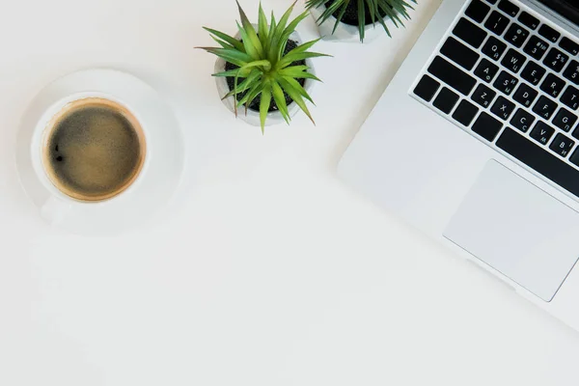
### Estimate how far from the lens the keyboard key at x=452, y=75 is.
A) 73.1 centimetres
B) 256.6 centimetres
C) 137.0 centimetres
A) 73.1 centimetres

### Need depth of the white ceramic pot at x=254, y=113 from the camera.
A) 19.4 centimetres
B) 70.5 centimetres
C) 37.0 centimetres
B) 70.5 centimetres

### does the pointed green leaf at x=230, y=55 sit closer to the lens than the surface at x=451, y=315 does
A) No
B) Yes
B) Yes

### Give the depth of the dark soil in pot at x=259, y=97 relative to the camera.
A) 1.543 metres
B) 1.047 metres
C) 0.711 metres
C) 0.711 metres

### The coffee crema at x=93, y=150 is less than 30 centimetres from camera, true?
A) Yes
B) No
B) No

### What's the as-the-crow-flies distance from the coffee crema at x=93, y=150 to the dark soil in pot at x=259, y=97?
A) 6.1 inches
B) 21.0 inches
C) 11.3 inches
A) 6.1 inches

